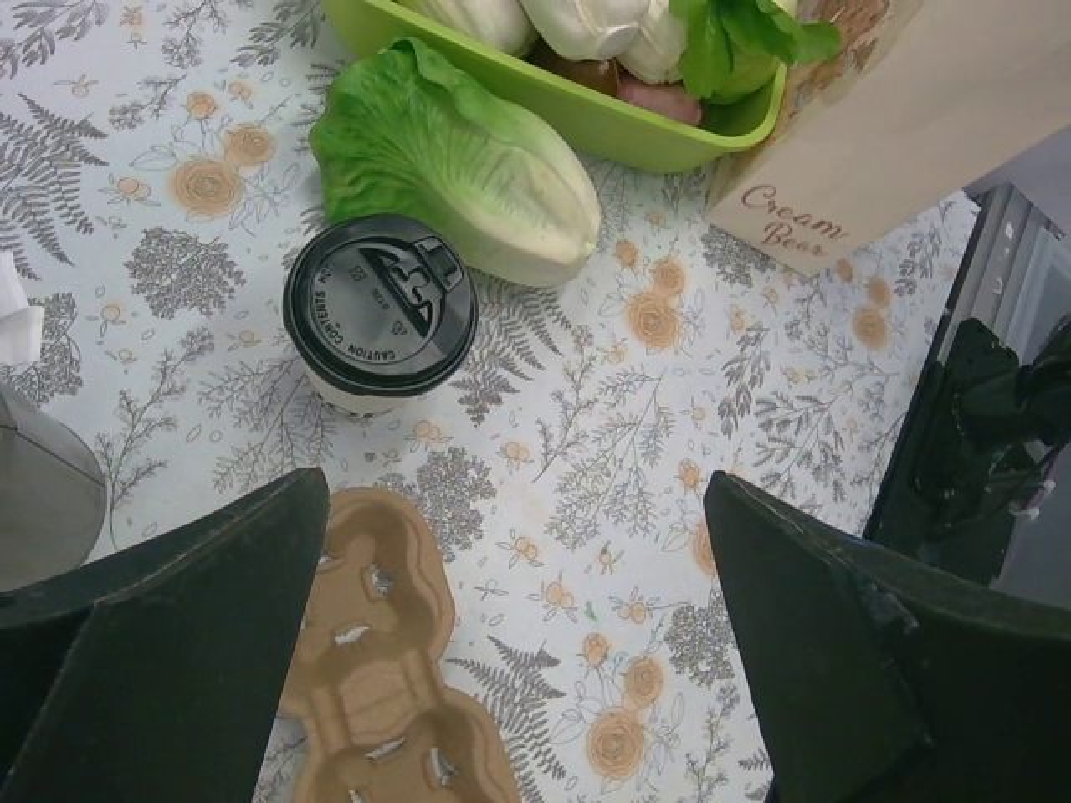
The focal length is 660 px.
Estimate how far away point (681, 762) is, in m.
0.414
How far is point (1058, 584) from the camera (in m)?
0.573
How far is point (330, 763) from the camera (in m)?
0.324
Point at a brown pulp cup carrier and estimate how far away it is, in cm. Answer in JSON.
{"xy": [395, 735], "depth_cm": 32.4}
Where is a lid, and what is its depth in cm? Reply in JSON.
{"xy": [380, 296], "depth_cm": 29.9}
